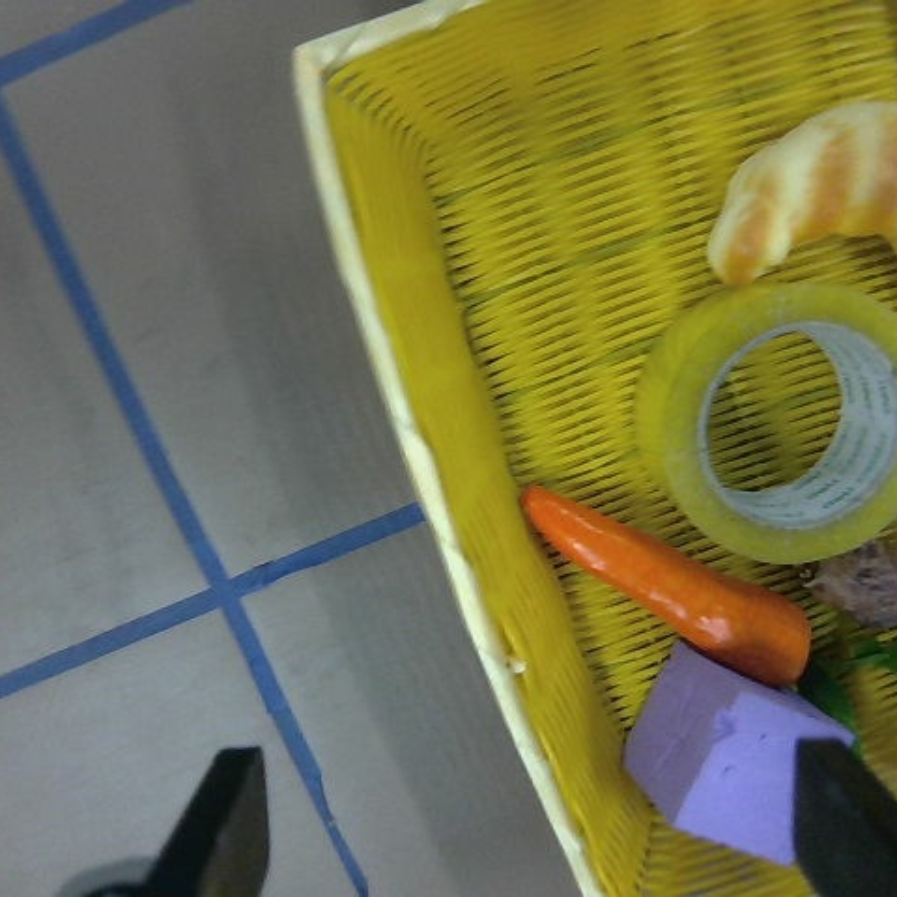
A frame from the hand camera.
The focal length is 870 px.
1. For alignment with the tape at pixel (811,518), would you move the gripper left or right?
Hmm, right.
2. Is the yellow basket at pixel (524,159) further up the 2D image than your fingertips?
Yes.
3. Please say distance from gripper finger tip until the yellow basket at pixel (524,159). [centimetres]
About 26.8 cm.
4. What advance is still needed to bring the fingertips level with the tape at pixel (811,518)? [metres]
Estimated 0.191 m.
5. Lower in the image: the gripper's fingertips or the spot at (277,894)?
The spot at (277,894) is lower in the image.
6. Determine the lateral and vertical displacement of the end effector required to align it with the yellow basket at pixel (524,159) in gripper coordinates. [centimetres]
Move the gripper 1.3 cm right and 15.7 cm up.
